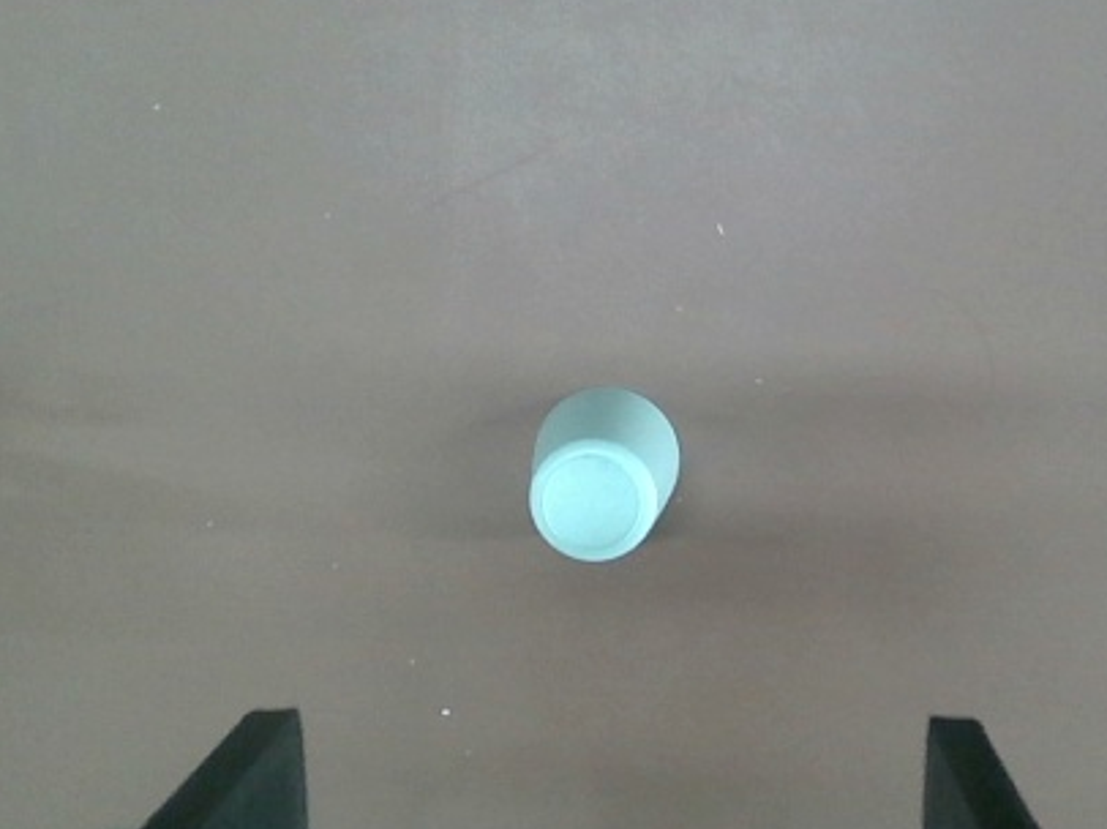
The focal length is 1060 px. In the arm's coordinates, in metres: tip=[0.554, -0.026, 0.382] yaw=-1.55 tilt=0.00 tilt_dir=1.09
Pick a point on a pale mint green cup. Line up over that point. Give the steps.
Pale mint green cup: at (609, 443)
Spot straight below the gripper: (670, 389)
Offset right in the picture ≈ -0.026 m
Offset up in the picture ≈ -0.011 m
Picture right, in the arm's axes = (cos(yaw), sin(yaw)) = (cos(-1.55), sin(-1.55)) = (0.021, -1.000)
Picture up, in the arm's axes = (-sin(yaw), cos(yaw)) = (1.000, 0.021)
Move = offset right * picture right + offset up * picture up = -0.026 * (0.021, -1.000) + (-0.011) * (1.000, 0.021) = (-0.012, 0.026) m
New position = tip + move = (0.554, -0.026) + (-0.012, 0.026) = (0.542, 0.000) m
Length of the move = sqrt((-0.012)^2 + 0.026^2) = 0.029 m
Already lined up (within 0.02 m)? 0.029 >= 0.02, so no
